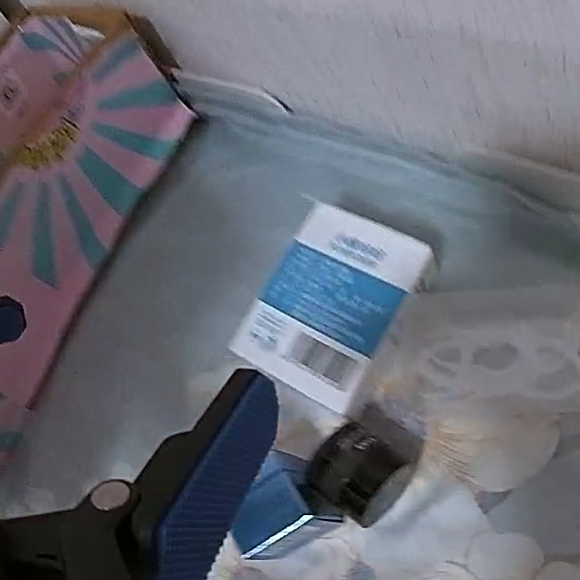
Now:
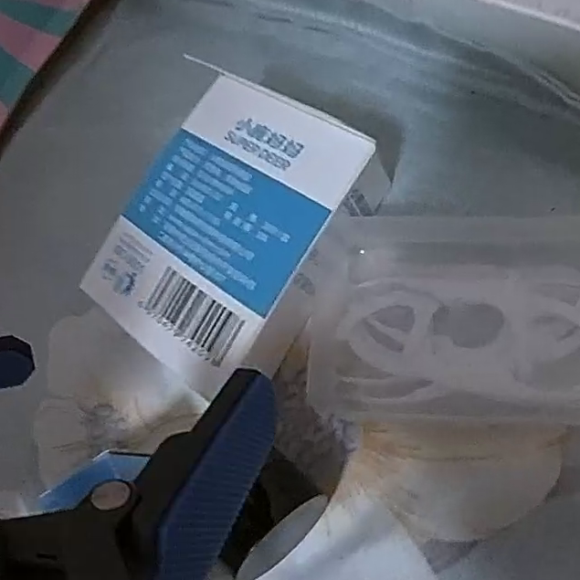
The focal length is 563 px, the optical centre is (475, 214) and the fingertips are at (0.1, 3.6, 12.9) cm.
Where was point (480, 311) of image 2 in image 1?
[502, 348]
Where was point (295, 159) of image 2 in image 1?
[380, 260]
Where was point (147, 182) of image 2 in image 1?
[274, 277]
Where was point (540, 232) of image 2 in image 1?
[536, 297]
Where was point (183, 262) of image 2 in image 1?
[311, 328]
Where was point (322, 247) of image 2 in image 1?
[401, 314]
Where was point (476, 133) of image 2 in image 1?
[490, 236]
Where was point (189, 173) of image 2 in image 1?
[307, 271]
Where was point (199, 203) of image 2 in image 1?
[317, 290]
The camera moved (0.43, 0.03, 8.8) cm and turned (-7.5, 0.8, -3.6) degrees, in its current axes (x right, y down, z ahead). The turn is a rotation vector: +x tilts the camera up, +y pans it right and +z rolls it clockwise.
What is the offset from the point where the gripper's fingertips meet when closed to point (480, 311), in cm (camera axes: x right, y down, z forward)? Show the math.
Same point in image 1: (502, 348)
Lens distortion: too large to triangulate
Estimated depth ≈ 13.9 cm
Right of the camera = (x - centre x) × depth / focal length = (480 - 475) × 13.9 / 563 = 0.1 cm
Down from the camera = (y - centre y) × depth / focal length = (311 - 214) × 13.9 / 563 = 2.4 cm
Offset = (right, down, depth) - fingertips = (0.1, 2.4, 13.9) - (0.1, 3.6, 12.9) = (0.0, -1.2, 1.0) cm
Is that point where the fingertips would close? maybe
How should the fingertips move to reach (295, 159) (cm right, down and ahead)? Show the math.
Same point in image 1: (380, 260)
Lens distortion: small
Corrected for the turn = (380, 260) rotated by (7.5, -0.8, 3.6) degrees = (372, 180)
Parallax in x = 372 - 295 = 77 px
Pixels from centre = 372 - 475 = -103 px
Depth = (focal length × move right - pixels from centre × move ahead) / parallax = (563 × 0.43 - (-103) × 8.8) / 77 = (242.09 - (-906.4)) / 77 = 1148.49 / 77 = 14.9 cm
Right of the camera ≈ -5.0 cm
Down from the camera ≈ -1.5 cm
Offset = (right, down, depth) - fingertips = (-5.0, -1.5, 14.9) - (0.1, 3.6, 12.9) = (-5.1, -5.1, 2.0) cm
Is that point where the fingertips would close? no
